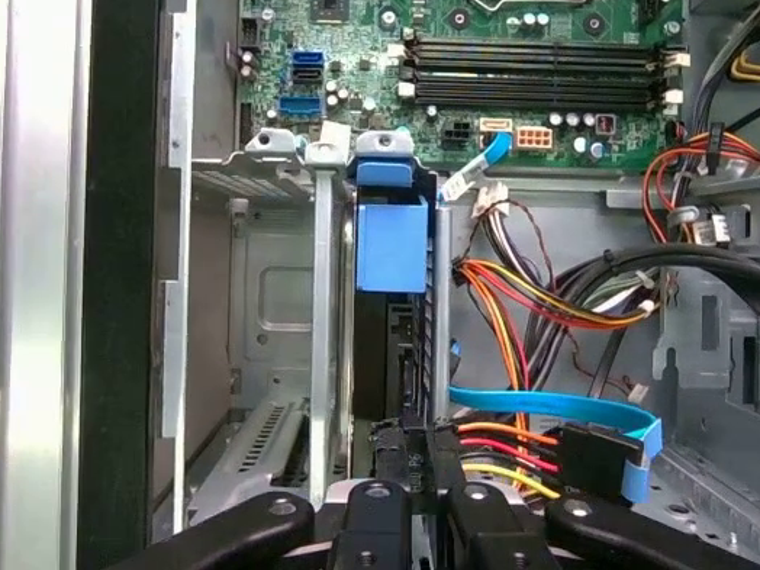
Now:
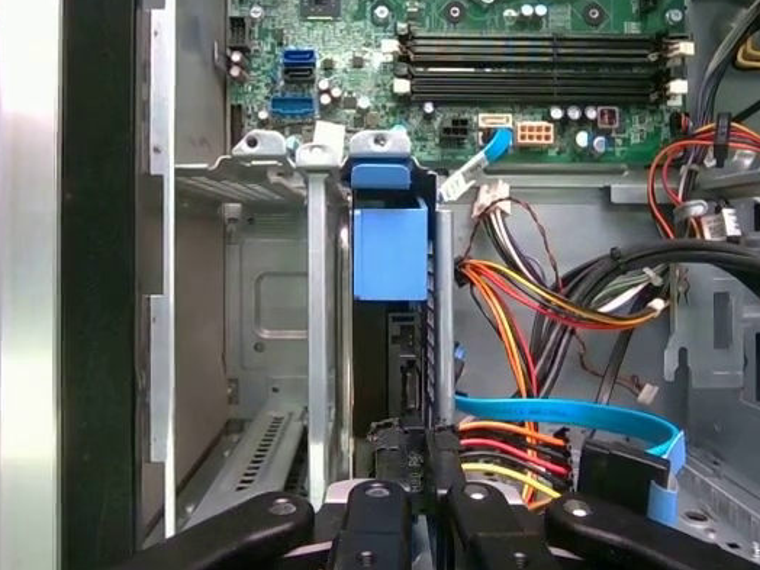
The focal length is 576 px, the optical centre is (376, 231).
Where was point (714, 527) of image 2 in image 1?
[695, 519]
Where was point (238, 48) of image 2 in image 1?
[249, 49]
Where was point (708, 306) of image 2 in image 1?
[696, 309]
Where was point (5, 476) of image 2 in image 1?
[13, 458]
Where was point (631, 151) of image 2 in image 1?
[627, 157]
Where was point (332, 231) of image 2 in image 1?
[337, 226]
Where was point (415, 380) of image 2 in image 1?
[412, 370]
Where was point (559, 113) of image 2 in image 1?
[558, 119]
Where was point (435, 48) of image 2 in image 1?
[440, 53]
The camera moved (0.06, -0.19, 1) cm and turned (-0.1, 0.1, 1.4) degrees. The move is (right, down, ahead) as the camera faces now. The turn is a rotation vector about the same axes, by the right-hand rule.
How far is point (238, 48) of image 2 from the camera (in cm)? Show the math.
Match in image 1: (249, 49)
Lens distortion: small
Without the rotation = (249, 49) rotated by (0.1, -0.1, -1.4) degrees = (243, 51)
Shift in x = 243 − 238 = 5 px, too small to triangulate
Depth ≈ 29.9 cm
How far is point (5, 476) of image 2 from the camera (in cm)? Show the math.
Match in image 1: (13, 458)
Lens distortion: small
Without the rotation = (13, 458) rotated by (0.1, -0.1, -1.4) degrees = (17, 466)
Shift in x = 17 − 5 = 12 px
Pixels from centre = 17 − 376 = -359 px
Depth = (focal length × move right − pixels from centre × move ahead) / shift = (576 × 0.06 − (-359) × 1) / 12 = (34.56 − (-359)) / 12 = 393.56 / 12 = 32.8 cm
